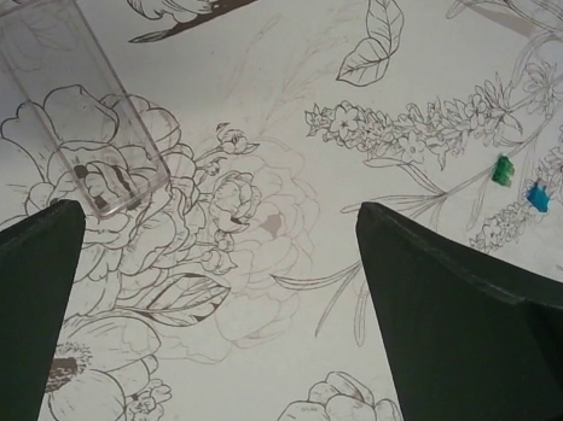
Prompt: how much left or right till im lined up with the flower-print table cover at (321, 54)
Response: right 6.1 cm

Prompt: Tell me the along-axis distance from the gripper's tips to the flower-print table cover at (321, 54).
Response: 13.1 cm

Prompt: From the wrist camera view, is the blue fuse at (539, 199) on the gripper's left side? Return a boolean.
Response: false

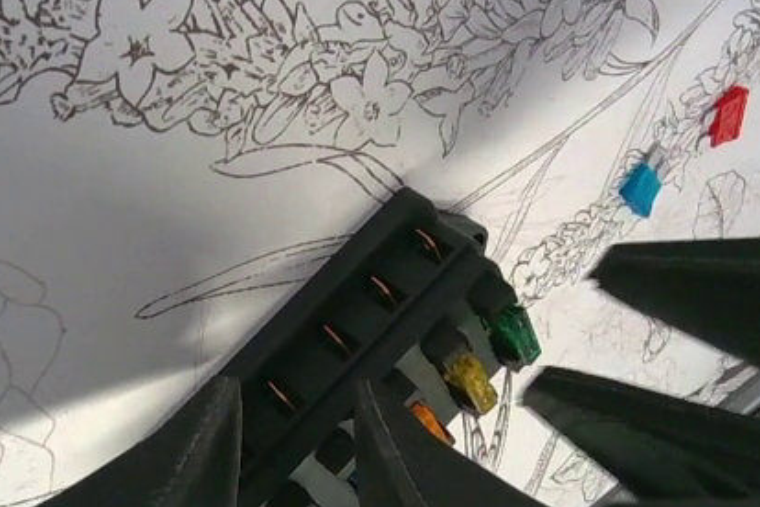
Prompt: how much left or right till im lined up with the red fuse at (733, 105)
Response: right 15.2 cm

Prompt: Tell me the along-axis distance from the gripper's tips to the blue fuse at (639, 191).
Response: 9.4 cm

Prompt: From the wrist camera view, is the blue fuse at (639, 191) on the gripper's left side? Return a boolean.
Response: false

